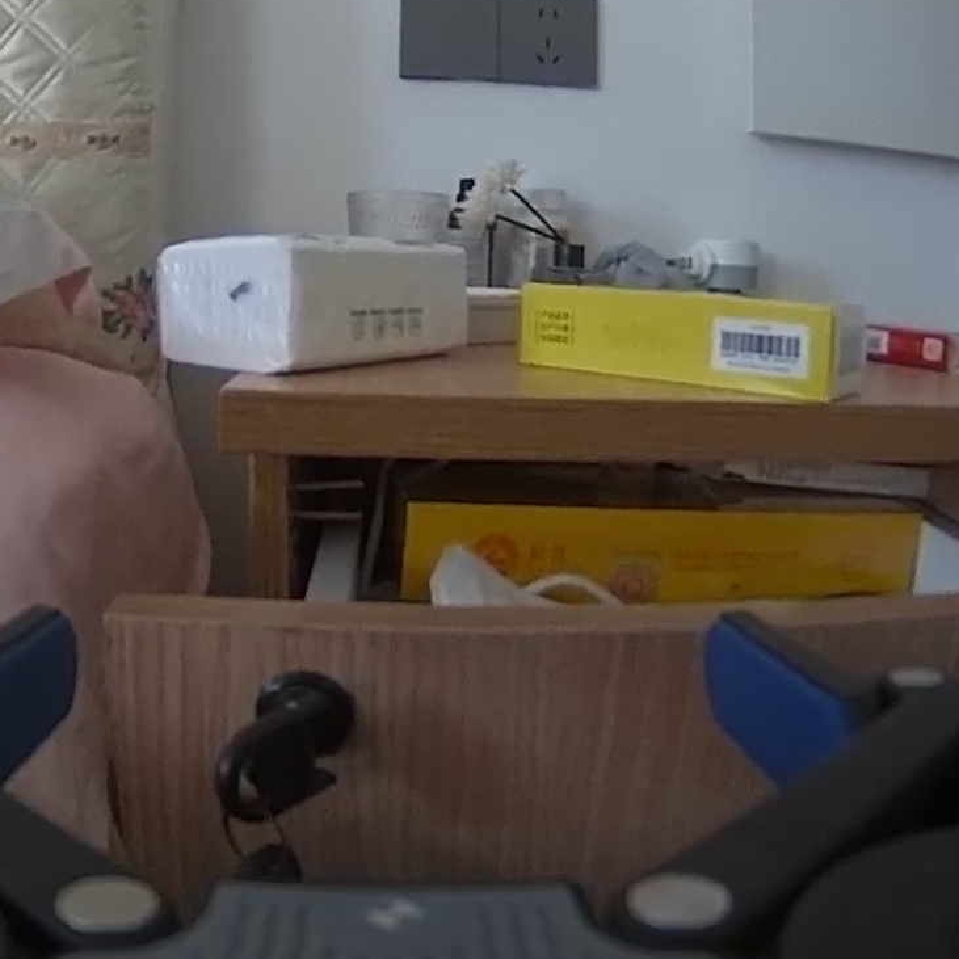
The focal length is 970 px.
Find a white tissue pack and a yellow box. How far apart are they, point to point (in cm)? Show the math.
White tissue pack: pixel (245, 303), depth ≈ 41.9 cm
Yellow box: pixel (748, 546), depth ≈ 44.1 cm
Gap across the image ≈ 25.9 cm
Depth gap = 44.1 − 41.9 = 2.2 cm
Distance = √(gap across the image² + depth gap²) = √(25.9² + 2.2²) = 26.0 cm
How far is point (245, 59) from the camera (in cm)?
78.5
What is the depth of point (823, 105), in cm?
79.0
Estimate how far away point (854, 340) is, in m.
0.39
